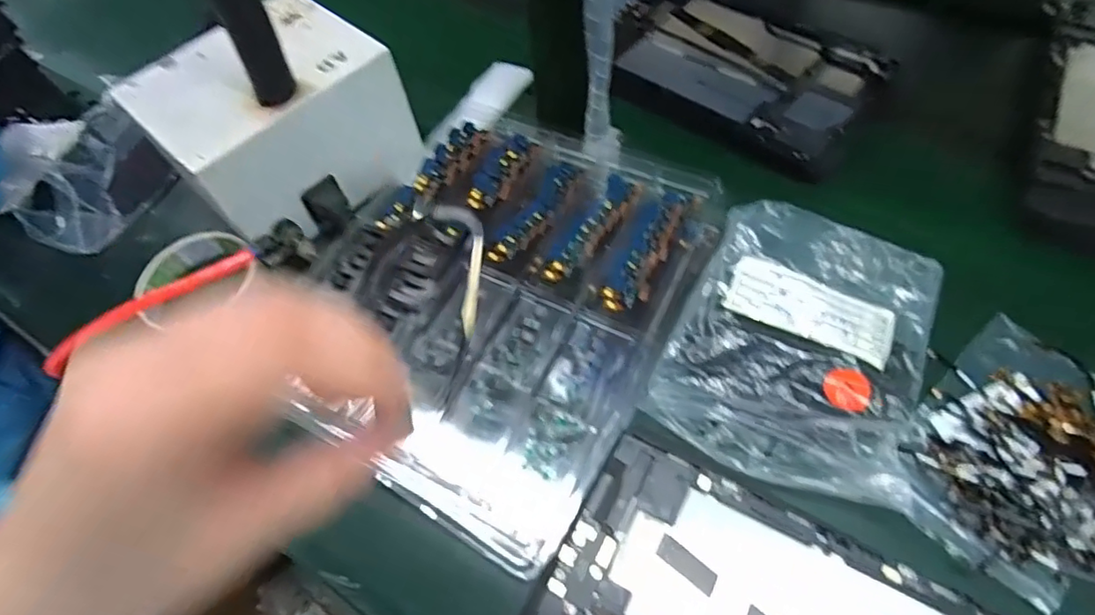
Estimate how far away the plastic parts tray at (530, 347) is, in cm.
37.3
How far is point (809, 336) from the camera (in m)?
0.33
